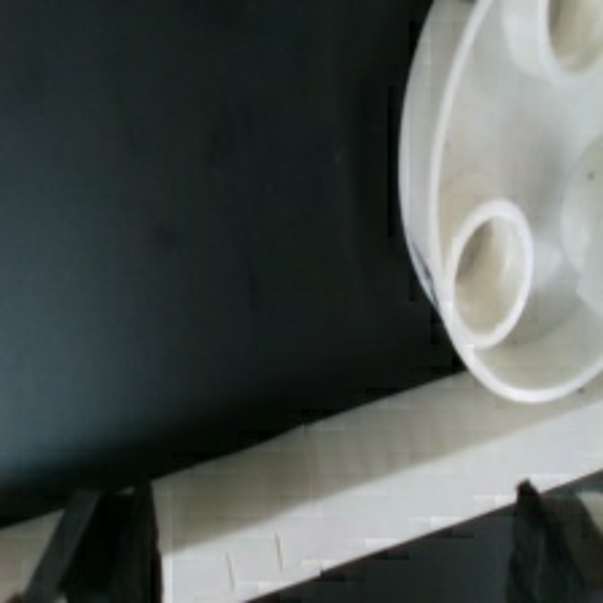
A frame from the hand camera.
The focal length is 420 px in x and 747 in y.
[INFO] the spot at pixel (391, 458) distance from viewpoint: 17.0 cm
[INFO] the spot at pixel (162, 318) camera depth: 17.1 cm
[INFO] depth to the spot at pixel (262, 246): 16.9 cm
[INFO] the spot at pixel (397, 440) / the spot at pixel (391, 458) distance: 0.7 cm
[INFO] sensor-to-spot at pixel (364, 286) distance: 17.7 cm
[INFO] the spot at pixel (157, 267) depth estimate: 16.6 cm
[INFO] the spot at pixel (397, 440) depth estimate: 17.6 cm
